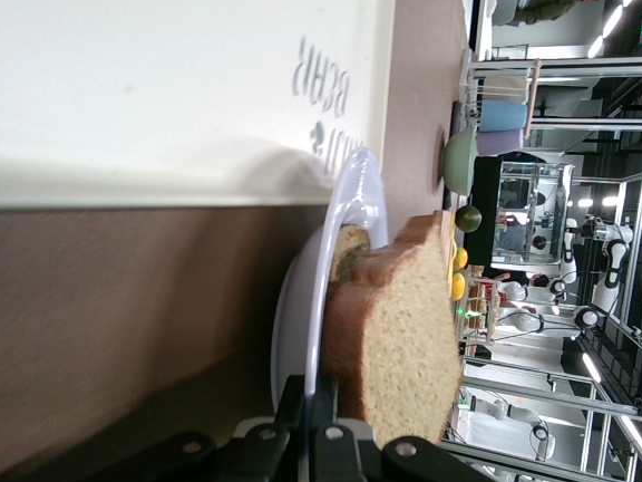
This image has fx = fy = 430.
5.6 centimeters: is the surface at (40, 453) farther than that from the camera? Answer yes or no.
Yes

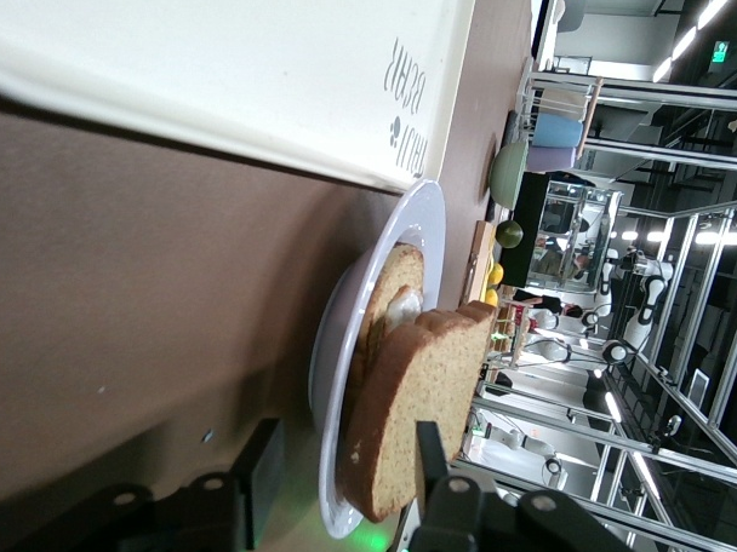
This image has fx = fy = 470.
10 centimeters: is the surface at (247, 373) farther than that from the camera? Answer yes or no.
Yes

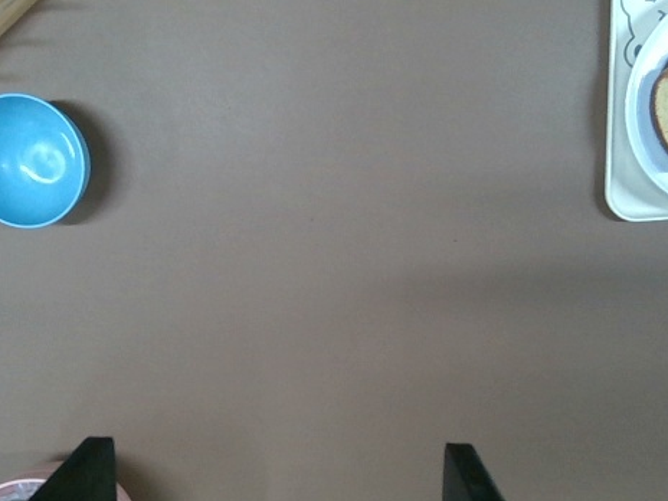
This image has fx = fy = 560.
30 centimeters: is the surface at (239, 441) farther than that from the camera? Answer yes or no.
Yes

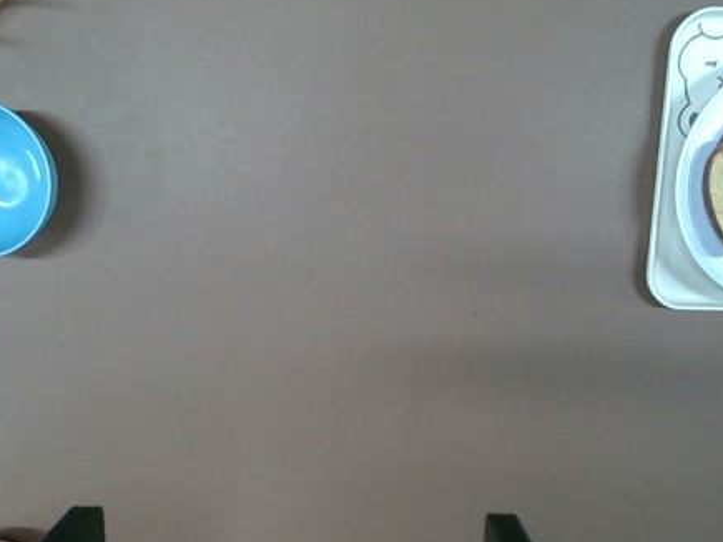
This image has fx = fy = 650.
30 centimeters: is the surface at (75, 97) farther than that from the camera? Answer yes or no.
Yes

